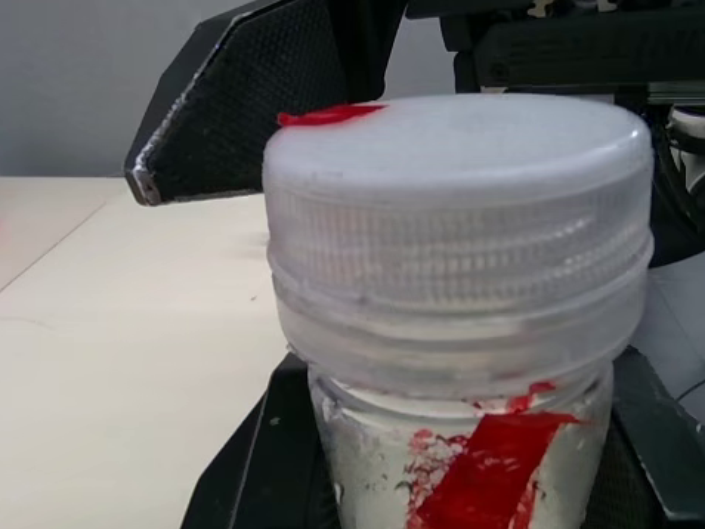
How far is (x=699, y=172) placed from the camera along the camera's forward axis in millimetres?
248

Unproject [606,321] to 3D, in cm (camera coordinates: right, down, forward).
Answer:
(2.5, 0.6, 5.6)

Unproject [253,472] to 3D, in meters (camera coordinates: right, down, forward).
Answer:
(-0.010, 0.022, 0.062)

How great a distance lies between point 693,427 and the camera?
6.1 cm

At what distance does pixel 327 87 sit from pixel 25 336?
1.176ft

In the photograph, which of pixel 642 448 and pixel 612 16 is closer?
pixel 642 448

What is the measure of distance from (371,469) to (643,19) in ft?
0.257

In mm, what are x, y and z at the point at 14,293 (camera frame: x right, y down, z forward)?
(-243, 21, 434)

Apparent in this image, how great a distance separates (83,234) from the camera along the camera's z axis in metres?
0.525

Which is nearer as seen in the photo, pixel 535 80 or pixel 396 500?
pixel 396 500

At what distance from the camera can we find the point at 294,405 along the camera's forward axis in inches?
2.73

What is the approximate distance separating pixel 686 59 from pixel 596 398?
0.194 feet

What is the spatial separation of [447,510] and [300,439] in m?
0.018

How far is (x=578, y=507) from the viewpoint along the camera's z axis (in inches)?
2.47

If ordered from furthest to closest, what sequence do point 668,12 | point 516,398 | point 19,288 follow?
point 19,288, point 668,12, point 516,398

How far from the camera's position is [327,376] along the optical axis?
60 millimetres

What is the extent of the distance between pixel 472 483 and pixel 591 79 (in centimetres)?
7.2

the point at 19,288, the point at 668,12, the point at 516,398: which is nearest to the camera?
the point at 516,398

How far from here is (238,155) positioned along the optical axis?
0.082 meters

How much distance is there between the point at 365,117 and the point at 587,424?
0.041 meters

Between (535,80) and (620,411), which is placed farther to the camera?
(535,80)

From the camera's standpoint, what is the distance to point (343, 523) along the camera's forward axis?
6.6 cm

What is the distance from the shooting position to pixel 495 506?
2.30 inches
